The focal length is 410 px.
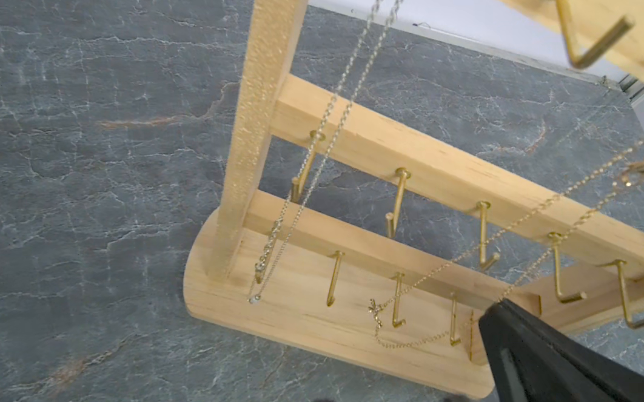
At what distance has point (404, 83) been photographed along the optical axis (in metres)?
0.462

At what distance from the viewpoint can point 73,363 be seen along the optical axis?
269 millimetres

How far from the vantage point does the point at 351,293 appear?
12.39 inches

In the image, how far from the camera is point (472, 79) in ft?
1.655

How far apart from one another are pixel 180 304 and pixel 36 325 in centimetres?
7.8

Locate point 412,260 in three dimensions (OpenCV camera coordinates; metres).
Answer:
(0.058, 0.035, 0.250)

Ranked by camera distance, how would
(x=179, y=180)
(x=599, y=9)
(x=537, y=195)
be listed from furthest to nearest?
(x=179, y=180), (x=537, y=195), (x=599, y=9)

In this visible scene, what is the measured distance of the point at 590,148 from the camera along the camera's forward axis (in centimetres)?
51.3

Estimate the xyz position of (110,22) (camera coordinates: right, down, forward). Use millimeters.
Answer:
(-182, -148, 389)

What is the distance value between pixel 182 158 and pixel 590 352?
305 millimetres

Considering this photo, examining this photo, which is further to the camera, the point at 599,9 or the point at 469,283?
the point at 469,283

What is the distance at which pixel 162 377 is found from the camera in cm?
27.6

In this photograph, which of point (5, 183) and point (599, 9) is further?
point (5, 183)

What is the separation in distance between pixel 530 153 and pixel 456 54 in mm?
156

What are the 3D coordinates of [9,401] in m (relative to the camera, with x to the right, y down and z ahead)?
(-0.168, 0.103, 0.255)

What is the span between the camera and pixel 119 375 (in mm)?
272

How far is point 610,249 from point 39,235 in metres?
0.342

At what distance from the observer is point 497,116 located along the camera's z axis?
0.485 meters

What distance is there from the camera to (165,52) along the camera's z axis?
39.0 cm

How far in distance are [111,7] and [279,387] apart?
34.2 centimetres

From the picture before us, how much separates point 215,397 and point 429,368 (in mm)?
151

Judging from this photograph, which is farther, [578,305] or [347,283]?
[347,283]

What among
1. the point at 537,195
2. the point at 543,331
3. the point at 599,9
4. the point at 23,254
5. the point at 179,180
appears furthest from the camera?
the point at 179,180
